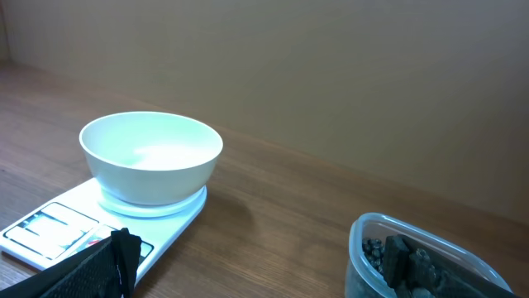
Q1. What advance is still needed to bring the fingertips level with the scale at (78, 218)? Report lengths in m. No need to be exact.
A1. 0.16 m

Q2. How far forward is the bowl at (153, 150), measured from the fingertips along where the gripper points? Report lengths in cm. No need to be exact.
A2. 29 cm

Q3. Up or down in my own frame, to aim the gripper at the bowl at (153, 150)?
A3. down

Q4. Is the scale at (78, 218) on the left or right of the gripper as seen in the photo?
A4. left

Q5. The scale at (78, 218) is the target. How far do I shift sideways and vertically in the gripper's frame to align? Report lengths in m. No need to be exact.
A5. 0.21 m to the left, then 0.12 m down

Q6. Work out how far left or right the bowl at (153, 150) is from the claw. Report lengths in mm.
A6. 166 mm to the left

